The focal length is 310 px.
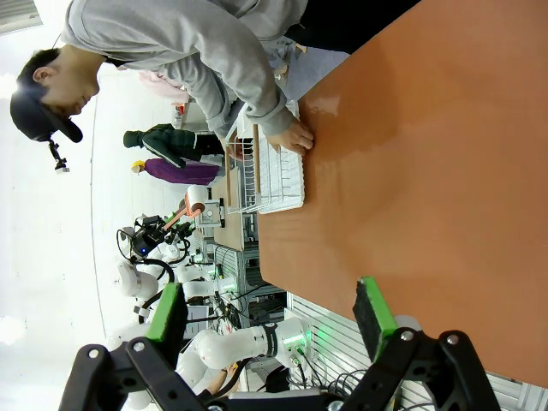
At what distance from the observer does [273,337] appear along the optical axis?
3.370 ft

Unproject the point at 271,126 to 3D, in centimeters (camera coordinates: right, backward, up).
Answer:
(-0.9, -74.3, 21.0)

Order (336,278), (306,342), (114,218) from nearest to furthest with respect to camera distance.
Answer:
(336,278)
(306,342)
(114,218)

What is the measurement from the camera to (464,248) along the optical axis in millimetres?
395

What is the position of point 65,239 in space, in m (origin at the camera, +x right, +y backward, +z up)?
(-2.410, -3.002, -0.320)

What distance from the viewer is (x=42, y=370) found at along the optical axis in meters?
2.67

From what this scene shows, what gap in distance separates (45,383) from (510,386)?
438.2 cm

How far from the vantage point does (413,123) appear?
0.48 m

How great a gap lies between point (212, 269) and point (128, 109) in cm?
227.2

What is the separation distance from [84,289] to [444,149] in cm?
371.7

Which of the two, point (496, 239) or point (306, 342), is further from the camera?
point (306, 342)

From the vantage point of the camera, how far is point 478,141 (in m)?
0.36

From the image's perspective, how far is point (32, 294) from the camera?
276.9 centimetres

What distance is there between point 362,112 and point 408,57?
0.17 metres

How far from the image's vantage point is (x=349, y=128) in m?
0.67

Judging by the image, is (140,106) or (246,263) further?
(140,106)

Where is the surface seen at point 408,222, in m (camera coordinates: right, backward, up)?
(0.236, -0.514, -0.019)

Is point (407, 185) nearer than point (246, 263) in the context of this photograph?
Yes

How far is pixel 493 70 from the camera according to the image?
1.035 ft

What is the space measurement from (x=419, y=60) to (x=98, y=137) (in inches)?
146.16

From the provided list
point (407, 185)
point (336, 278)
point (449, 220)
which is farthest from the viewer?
point (336, 278)

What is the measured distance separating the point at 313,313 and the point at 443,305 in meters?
0.63

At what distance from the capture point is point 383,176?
22.45 inches
